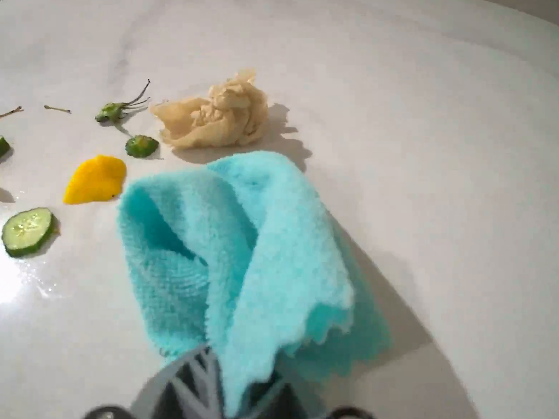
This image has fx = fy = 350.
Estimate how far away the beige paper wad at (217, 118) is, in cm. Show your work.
Real size: about 6.7 cm
Opposite edges: (163, 140), (267, 99)
Size in pixels = sqrt((267 - 163)^2 + (140 - 99)^2) = 112 px
Depth = focal length * real size / size in pixels = 350 * 6.7 / 112 = 20.9 cm
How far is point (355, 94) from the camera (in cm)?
25.6
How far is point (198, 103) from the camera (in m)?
0.20
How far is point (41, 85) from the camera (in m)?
0.29
